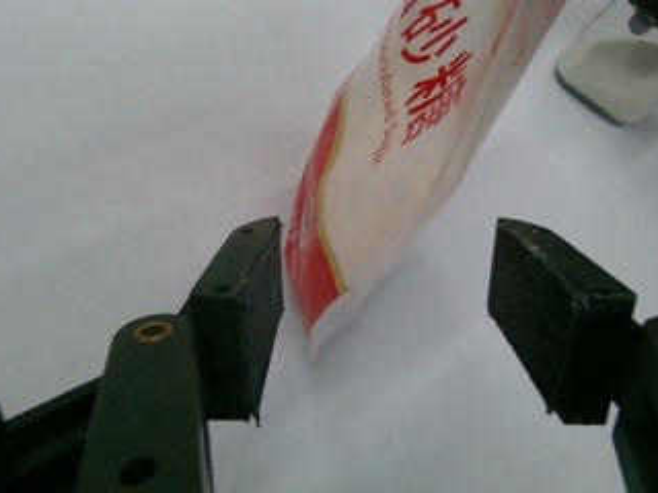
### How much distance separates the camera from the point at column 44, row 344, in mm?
159

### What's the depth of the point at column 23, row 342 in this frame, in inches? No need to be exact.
6

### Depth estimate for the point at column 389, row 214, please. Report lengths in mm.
123

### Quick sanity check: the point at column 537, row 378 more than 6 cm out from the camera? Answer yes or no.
yes

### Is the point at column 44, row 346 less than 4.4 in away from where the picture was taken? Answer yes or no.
no

